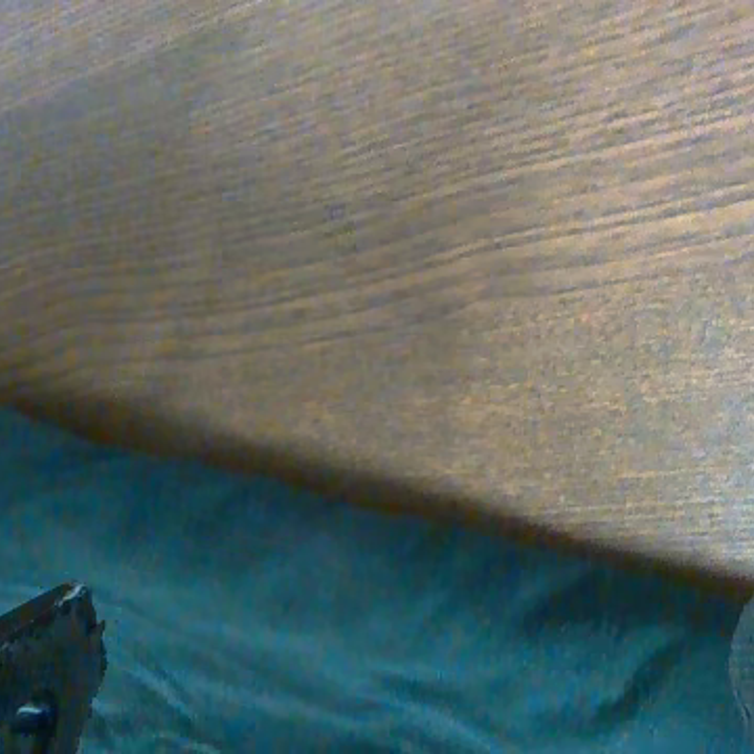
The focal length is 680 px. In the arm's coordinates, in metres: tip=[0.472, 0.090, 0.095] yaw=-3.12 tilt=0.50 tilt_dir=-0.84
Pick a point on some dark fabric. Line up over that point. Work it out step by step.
Dark fabric: pixel (327, 627)
Spot straight below the gripper: (543, 478)
Error right in the image ≈ -0.063 m
Error up in the image ≈ -0.049 m
Image right, in the arm's axes = (cos(yaw), sin(yaw)) = (cos(-3.12), sin(-3.12)) = (-1.000, -0.022)
Image up, in the arm's axes = (-sin(yaw), cos(yaw)) = (0.022, -1.000)
Move = error right * image right + error up * image up = -0.063 * (-1.000, -0.022) + (-0.049) * (0.022, -1.000) = (0.062, 0.050) m
Target = tip + move = (0.472, 0.090) + (0.062, 0.050) = (0.534, 0.140) m
Length of the move = sqrt(0.062^2 + 0.050^2) = 0.080 m
Lined up before the move (within 0.02 m)? 0.080 >= 0.02, so no
